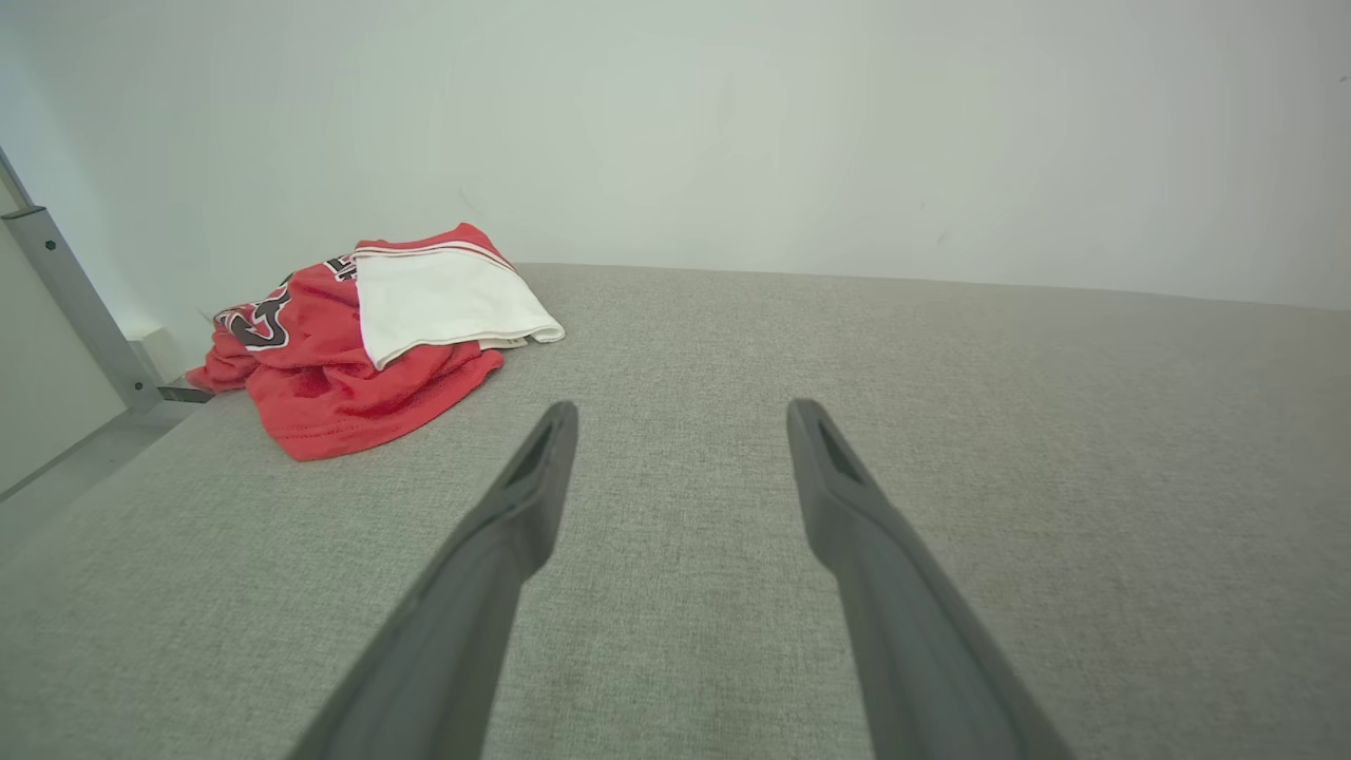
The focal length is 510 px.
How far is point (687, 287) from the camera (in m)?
0.434
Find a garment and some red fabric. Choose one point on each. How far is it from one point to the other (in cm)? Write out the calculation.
Garment: pixel (443, 288), depth ≈ 34.5 cm
Red fabric: pixel (340, 407), depth ≈ 26.8 cm
Gap in the image plane ≈ 8.4 cm
Depth gap = 34.5 - 26.8 = 7.7 cm
Straight-line distance = sqrt(gap in the image plane^2 + depth gap^2) = sqrt(8.4^2 + 7.7^2) = 11.4 cm
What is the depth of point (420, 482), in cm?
24.8
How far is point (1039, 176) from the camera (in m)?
0.571
